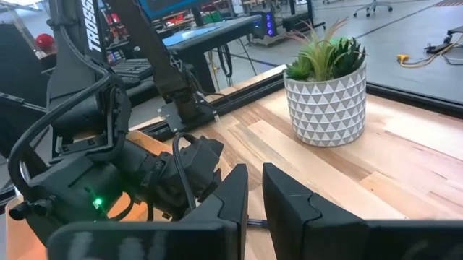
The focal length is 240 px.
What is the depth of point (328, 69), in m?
0.364
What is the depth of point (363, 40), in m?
3.513
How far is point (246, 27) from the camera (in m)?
1.103
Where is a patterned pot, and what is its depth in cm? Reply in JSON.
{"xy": [327, 103], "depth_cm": 36.8}
